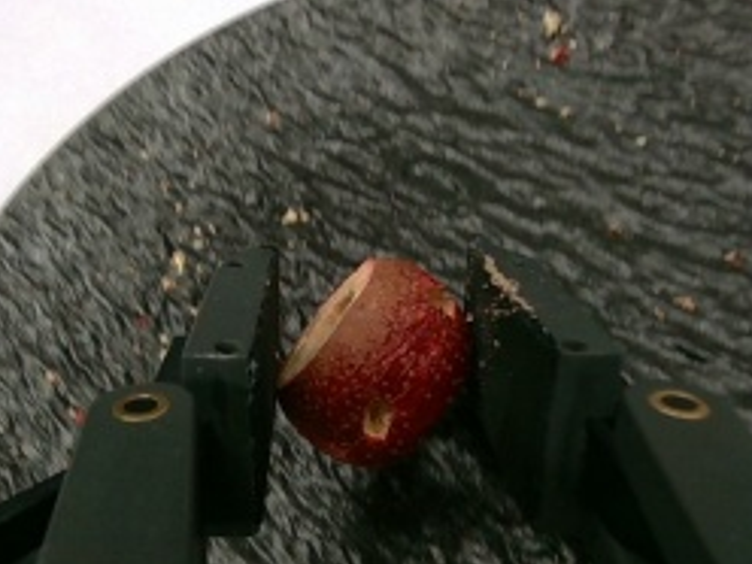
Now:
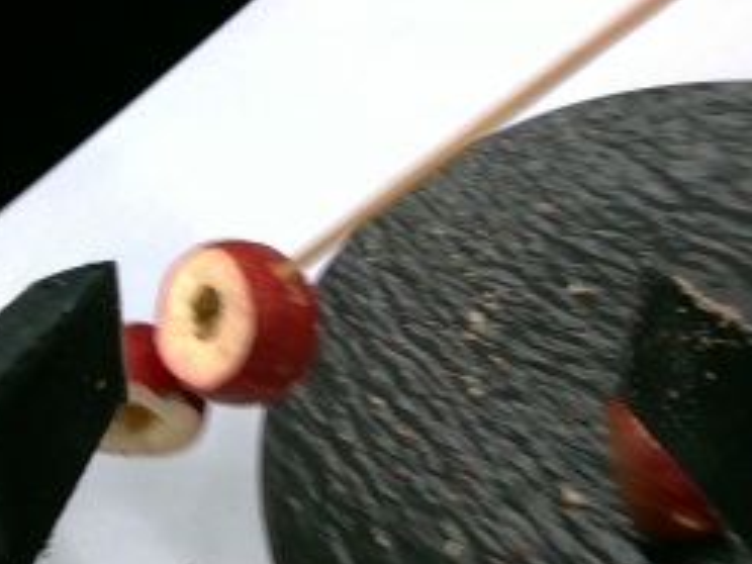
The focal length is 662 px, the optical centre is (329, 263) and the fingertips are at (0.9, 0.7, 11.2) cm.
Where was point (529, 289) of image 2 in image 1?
[241, 220]
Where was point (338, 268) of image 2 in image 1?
[18, 206]
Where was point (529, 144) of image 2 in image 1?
[255, 40]
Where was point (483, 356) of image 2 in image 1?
[181, 308]
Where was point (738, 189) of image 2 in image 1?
[476, 84]
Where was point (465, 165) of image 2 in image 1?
[182, 69]
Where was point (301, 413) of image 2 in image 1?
out of view
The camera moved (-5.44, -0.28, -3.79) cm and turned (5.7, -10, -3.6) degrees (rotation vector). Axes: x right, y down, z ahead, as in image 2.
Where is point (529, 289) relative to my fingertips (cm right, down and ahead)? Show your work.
Match in image 1: (241, 220)
Lens distortion: small
Corrected for the turn = (241, 220) rotated by (-5.7, 10, 3.6) degrees = (358, 284)
Disparity in x = 358 - 529 = -171 px
Pixels from centre = 358 - 329 = 29 px
Depth = (focal length · move right - pixels from centre · move ahead) / disparity = (662 · (-5.44) - 29 · (-3.79)) / (-171) = (-3601.28 - (-109.91)) / (-171) = -3491.37 / (-171) = 20.4 cm
Right of the camera = (x - centre x) · depth / focal length = (529 - 329) · 20.4 / 662 = 6.2 cm
Down from the camera = (y - centre y) · depth / focal length = (289 - 263) · 20.4 / 662 = 0.8 cm
Offset = (right, down, depth) - fingertips = (6.2, 0.8, 20.4) - (0.9, 0.7, 11.2) = (5.3, 0.1, 9.2) cm
Between the fingers? no
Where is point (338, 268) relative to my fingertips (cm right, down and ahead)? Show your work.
Match in image 1: (18, 206)
Lens distortion: small
Corrected for the turn = (18, 206) rotated by (-5.7, 10, 3.6) degrees = (152, 259)
Disparity in x = 152 - 338 = -186 px
Pixels from centre = 152 - 329 = -177 px
Depth = (focal length · move right - pixels from centre · move ahead) / disparity = (662 · (-5.44) - (-177) · (-3.79)) / (-186) = (-3601.28 - 670.83) / (-186) = -4272.11 / (-186) = 23.0 cm
Right of the camera = (x - centre x) · depth / focal length = (338 - 329) · 23.0 / 662 = 0.3 cm
Down from the camera = (y - centre y) · depth / focal length = (268 - 263) · 23.0 / 662 = 0.2 cm
Offset = (right, down, depth) - fingertips = (0.3, 0.2, 23.0) - (0.9, 0.7, 11.2) = (-0.6, -0.5, 11.8) cm
Between the fingers? no
